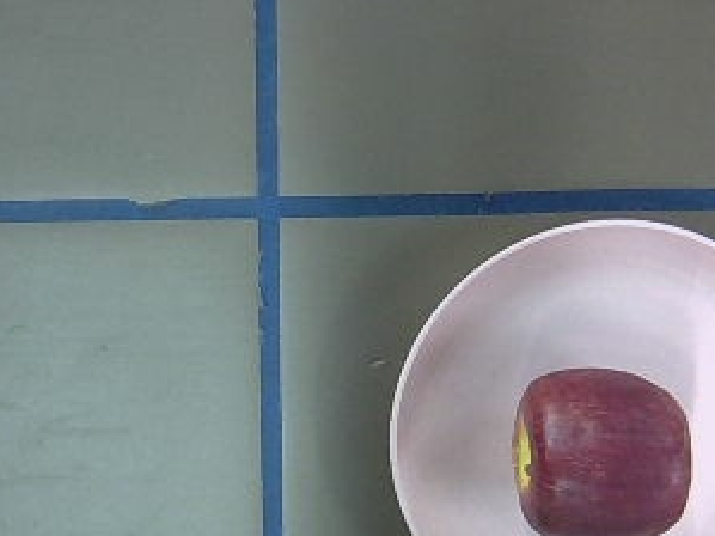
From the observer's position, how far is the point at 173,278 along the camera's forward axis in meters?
0.518

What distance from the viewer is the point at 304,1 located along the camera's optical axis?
508mm

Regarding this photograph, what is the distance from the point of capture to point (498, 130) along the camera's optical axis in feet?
1.701

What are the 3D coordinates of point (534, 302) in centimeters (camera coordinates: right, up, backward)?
(8.1, -1.6, -51.9)

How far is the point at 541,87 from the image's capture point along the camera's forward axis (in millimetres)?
518

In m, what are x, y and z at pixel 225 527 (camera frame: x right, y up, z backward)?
(-0.063, -0.125, -0.530)

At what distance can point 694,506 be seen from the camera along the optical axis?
0.536 meters

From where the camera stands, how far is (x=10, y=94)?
0.506m

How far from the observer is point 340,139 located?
0.515 m

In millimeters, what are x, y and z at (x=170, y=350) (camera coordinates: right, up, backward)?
(-88, -39, -521)

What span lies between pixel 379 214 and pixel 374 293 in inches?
1.44

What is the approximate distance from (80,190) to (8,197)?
3.3cm

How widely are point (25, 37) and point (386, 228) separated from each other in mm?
184

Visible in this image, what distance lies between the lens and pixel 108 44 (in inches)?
19.91

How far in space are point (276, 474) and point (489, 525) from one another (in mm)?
104

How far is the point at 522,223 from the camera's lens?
0.523 metres

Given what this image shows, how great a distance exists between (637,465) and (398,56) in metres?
0.207

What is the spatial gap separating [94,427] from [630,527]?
0.811 feet
